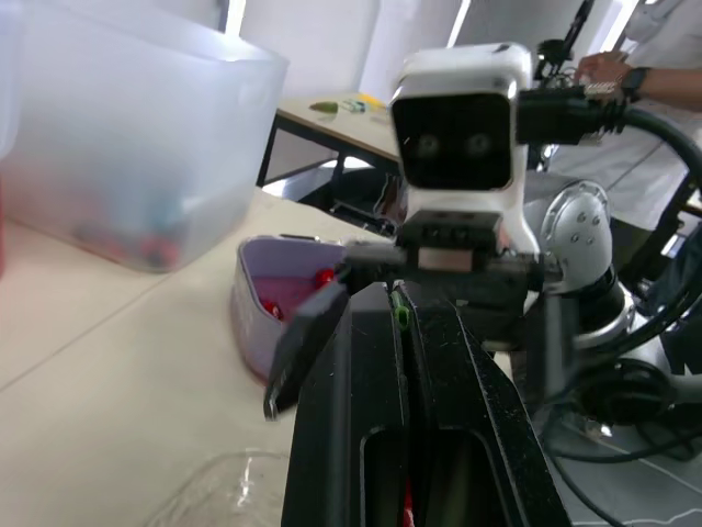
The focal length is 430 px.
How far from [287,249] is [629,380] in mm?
316

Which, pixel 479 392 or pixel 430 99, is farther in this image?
pixel 430 99

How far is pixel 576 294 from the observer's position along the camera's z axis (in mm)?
261

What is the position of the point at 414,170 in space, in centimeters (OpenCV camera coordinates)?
(2.4, -3.6, 16.5)

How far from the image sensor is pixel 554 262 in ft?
0.515

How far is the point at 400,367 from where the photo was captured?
0.064 metres

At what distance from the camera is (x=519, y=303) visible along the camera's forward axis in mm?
152

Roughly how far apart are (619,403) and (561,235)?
0.133m

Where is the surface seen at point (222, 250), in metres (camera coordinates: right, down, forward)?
(-0.157, -0.016, 0.529)

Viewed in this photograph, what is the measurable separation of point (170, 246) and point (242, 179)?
0.130 metres

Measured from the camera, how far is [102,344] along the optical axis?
13.97 inches

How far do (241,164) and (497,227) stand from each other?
0.401m

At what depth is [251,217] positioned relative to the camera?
2.099ft

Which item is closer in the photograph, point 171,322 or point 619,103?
point 619,103

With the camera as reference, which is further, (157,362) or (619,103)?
(157,362)

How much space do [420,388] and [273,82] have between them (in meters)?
0.495

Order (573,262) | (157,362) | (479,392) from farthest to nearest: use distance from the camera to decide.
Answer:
(157,362)
(573,262)
(479,392)

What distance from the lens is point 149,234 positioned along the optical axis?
425 millimetres

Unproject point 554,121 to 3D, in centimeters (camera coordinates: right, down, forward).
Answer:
(6.7, -4.7, 14.1)

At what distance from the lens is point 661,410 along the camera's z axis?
282mm

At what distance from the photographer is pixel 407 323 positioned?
0.074 meters

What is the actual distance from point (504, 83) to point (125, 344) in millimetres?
351

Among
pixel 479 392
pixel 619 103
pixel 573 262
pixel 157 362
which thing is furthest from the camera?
pixel 157 362
